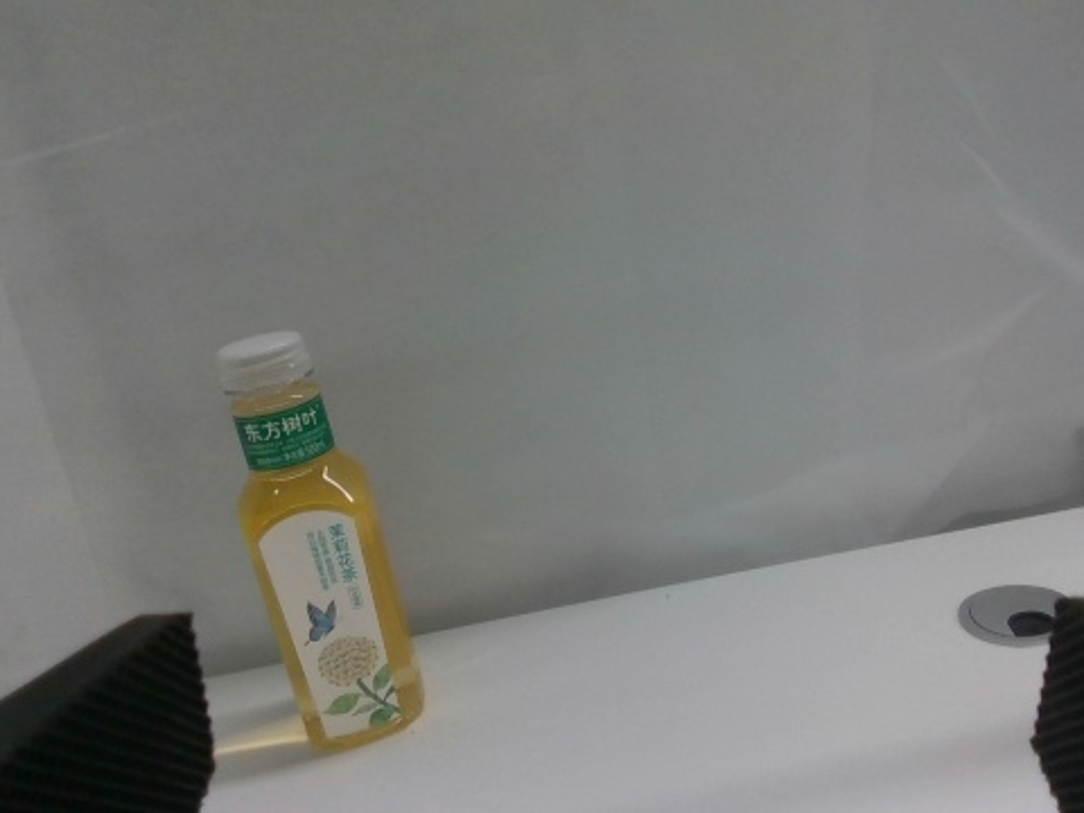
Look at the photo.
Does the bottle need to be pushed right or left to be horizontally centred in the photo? Right
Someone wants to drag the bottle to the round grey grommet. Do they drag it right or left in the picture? Right
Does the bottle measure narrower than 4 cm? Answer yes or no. No
